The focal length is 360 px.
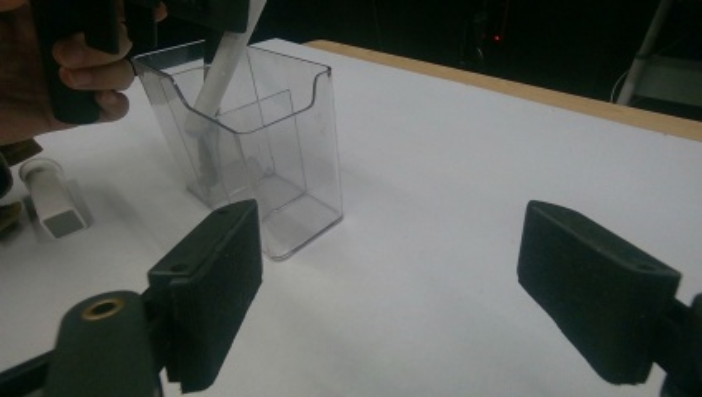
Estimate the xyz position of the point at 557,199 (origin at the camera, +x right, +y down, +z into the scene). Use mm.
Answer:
(145, 1, 252)

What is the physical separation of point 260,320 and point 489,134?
260 millimetres

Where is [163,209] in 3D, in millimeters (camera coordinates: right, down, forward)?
(-140, 8, 267)

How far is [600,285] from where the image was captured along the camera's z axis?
0.220ft

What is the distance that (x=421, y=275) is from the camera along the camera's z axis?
0.668 feet

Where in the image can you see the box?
[293, 171]

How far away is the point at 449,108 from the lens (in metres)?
0.39

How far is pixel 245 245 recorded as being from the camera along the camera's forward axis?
0.07m

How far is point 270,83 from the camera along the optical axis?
23.3 centimetres

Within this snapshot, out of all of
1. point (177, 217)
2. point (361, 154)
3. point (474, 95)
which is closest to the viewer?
point (177, 217)

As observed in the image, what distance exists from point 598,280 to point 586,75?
1.95 meters

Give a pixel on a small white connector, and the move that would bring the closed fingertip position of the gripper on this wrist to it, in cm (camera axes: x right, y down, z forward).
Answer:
[53, 199], offset (-21.6, -0.6, 13.6)

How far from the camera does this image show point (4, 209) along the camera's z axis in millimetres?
260

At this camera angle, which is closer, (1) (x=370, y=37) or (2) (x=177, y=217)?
(2) (x=177, y=217)

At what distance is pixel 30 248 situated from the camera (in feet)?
0.78

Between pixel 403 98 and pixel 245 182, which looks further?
pixel 403 98

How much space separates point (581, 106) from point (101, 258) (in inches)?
19.30

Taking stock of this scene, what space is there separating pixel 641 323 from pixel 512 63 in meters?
2.21

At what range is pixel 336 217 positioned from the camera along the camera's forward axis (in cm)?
24.2
